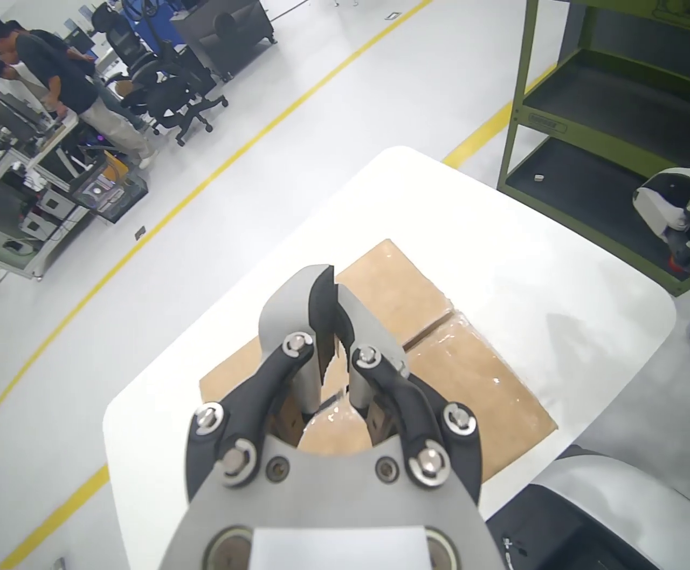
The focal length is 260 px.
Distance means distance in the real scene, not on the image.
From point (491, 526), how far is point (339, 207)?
0.819m

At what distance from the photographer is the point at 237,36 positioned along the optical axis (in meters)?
2.387

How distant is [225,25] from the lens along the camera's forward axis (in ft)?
7.384

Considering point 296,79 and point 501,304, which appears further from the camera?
point 296,79

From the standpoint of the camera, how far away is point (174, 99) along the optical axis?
7.185ft

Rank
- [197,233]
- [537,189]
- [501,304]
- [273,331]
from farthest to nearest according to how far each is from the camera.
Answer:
[197,233] → [537,189] → [501,304] → [273,331]

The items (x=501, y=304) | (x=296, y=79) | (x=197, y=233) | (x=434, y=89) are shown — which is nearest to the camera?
(x=501, y=304)

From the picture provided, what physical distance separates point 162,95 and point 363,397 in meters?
3.087

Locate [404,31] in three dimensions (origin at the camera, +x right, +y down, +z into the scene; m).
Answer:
(0.525, -1.974, 1.866)

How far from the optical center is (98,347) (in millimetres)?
1689

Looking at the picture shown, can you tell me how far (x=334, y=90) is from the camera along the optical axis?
72.93 inches

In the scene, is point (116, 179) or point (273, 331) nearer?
point (273, 331)

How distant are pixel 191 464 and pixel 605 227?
118.8 cm

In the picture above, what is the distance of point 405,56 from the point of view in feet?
5.676

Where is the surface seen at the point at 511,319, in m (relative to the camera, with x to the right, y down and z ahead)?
(0.262, 0.049, 0.377)

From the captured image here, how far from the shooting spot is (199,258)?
65.45 inches

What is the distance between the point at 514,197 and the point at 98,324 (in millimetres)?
2606

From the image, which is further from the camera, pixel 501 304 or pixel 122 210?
pixel 122 210

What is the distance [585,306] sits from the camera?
346 millimetres

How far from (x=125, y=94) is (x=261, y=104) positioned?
1.794m

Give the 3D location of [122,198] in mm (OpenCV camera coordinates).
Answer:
(-1913, -784, 2210)

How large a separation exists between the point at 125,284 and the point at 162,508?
1.917 meters

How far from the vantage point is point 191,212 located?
1890mm
